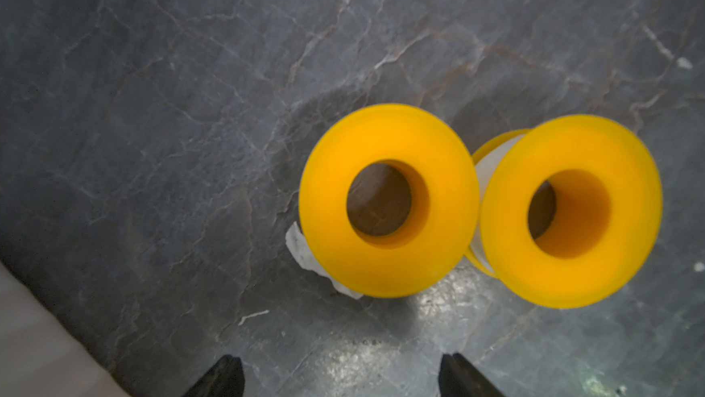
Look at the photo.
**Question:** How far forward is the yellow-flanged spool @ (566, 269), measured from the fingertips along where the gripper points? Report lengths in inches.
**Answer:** Approx. 0.3 inches.

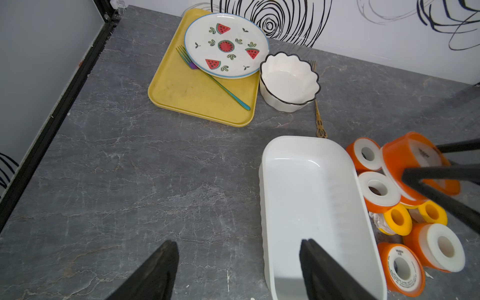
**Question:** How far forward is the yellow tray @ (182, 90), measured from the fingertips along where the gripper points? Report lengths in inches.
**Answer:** Approx. 12.6 inches.

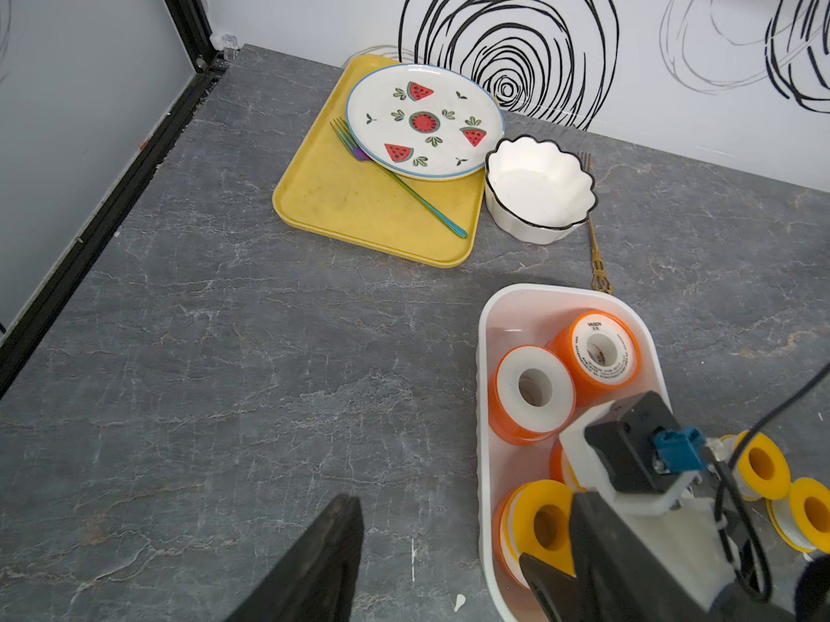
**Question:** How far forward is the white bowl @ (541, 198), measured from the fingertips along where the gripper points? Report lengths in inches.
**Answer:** Approx. 16.2 inches.

